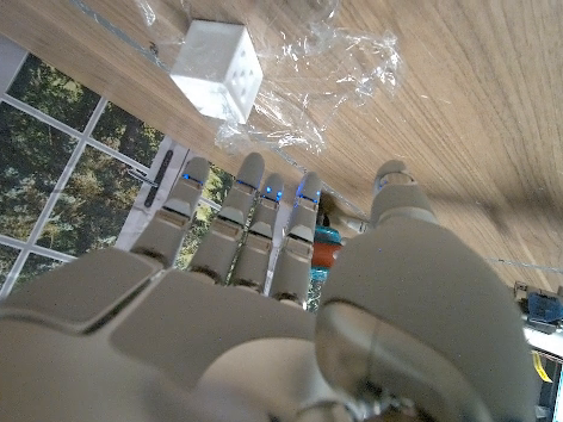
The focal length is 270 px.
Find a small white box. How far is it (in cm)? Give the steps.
Location: (216, 73)
Endpoints: (179, 54), (260, 83)
Size in the image = √((260 − 179)² + (83 − 54)²) = 86 px
Physical size ≈ 7.4 cm
Depth = focal length × physical size ÷ size in the image = 270 × 7.4 ÷ 86 = 23.2 cm
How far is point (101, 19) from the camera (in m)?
0.285
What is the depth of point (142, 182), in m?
0.548
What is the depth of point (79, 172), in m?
0.490
